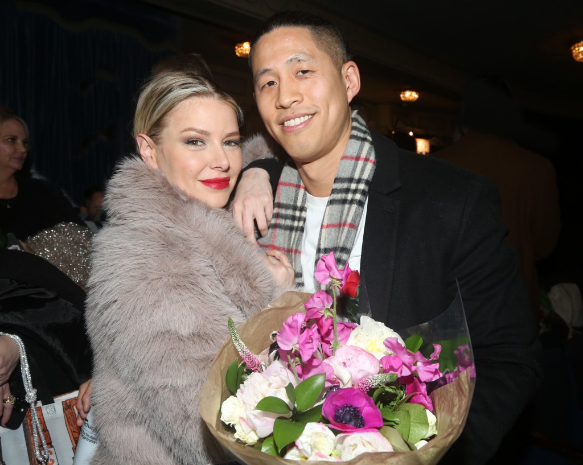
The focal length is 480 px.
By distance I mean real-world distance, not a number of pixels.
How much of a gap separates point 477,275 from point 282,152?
1.04 meters

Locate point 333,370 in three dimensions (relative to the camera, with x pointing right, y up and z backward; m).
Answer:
(0.07, -0.22, -0.78)

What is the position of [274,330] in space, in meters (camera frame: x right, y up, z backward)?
(-0.03, -0.20, -1.00)

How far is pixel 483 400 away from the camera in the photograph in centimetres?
116

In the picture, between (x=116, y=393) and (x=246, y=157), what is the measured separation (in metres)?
1.11

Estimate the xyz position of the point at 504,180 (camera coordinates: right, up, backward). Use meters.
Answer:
(1.23, 0.30, -2.79)

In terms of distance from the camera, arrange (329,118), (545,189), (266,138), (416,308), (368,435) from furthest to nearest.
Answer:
(545,189)
(266,138)
(329,118)
(416,308)
(368,435)

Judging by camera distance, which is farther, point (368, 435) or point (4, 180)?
point (4, 180)

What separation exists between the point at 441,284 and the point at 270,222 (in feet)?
2.34

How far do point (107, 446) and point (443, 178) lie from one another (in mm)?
1274

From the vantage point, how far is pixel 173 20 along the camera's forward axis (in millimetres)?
5336

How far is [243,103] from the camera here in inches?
273

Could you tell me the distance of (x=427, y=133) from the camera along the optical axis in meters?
10.7

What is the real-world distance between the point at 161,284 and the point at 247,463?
0.62 meters

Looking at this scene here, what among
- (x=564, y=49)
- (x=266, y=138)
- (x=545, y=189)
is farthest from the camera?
(x=564, y=49)

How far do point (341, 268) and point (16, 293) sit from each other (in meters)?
1.09

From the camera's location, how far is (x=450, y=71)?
9109mm

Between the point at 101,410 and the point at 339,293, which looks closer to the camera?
the point at 339,293

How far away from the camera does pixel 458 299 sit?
80 centimetres

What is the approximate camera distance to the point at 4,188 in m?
2.84

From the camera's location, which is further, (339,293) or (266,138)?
(266,138)

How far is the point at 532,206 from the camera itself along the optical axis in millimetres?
2838

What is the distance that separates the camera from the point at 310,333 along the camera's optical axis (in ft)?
2.60
